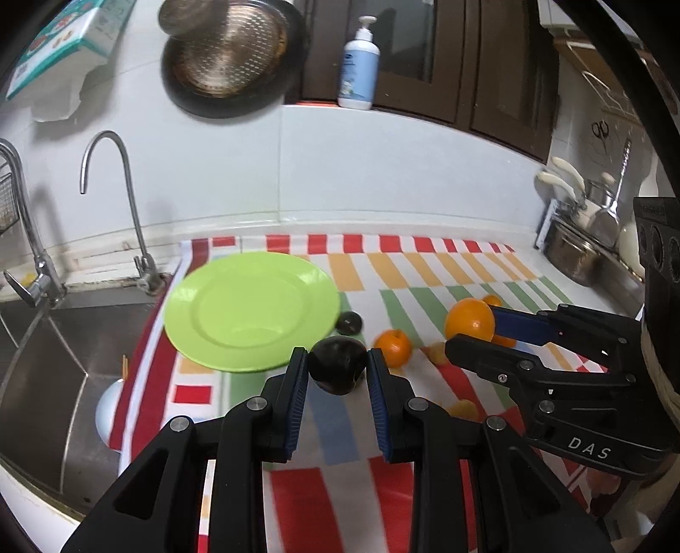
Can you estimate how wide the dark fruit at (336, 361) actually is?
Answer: 2.6 cm
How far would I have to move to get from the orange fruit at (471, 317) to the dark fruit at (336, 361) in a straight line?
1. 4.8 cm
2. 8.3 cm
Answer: 2. 8.3 cm
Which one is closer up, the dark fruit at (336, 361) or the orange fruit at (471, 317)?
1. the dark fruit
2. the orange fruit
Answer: 1. the dark fruit
